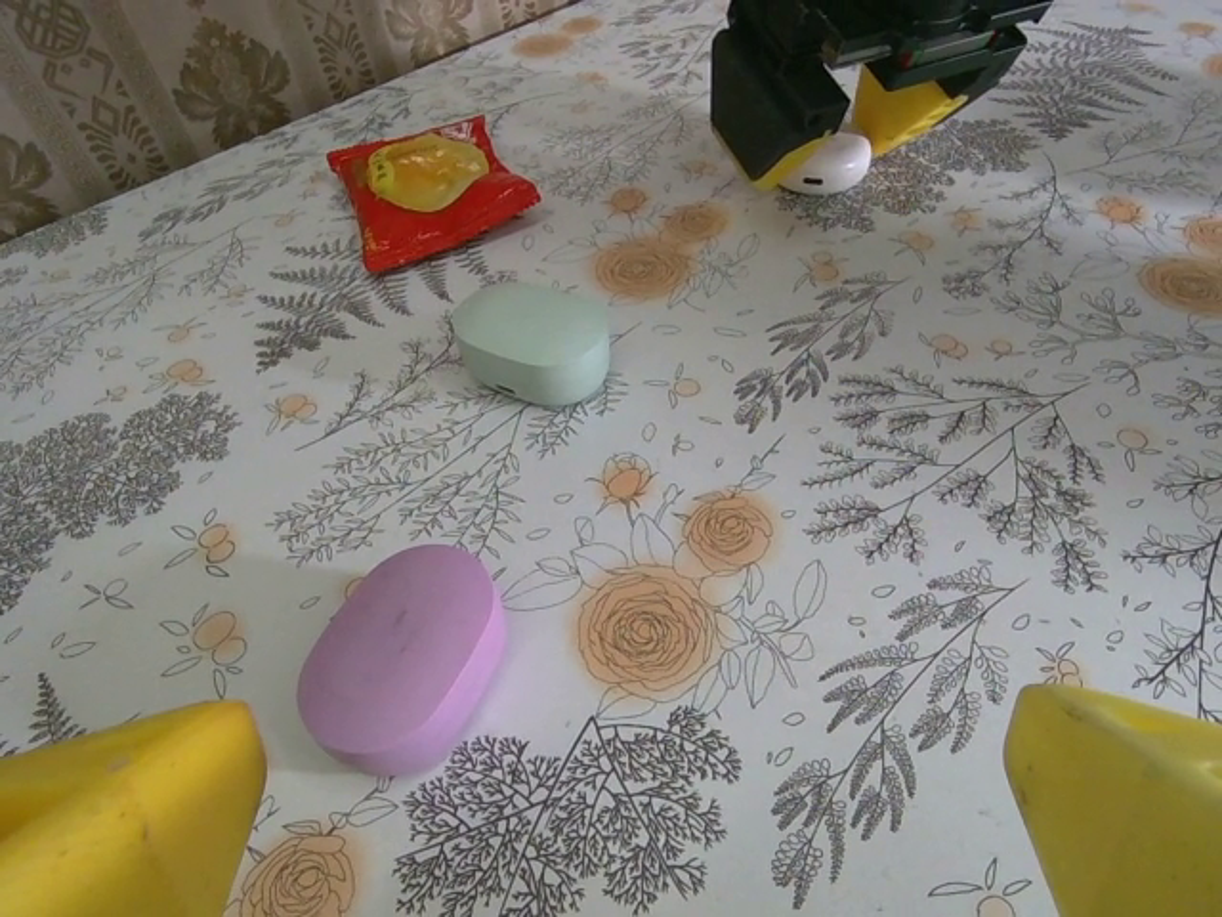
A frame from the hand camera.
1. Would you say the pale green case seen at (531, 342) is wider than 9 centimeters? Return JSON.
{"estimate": false}
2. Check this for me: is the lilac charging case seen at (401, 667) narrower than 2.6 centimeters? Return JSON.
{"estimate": false}
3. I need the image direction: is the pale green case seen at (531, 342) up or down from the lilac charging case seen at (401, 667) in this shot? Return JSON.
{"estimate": "up"}
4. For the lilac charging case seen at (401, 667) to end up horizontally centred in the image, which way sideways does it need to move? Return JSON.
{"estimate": "right"}
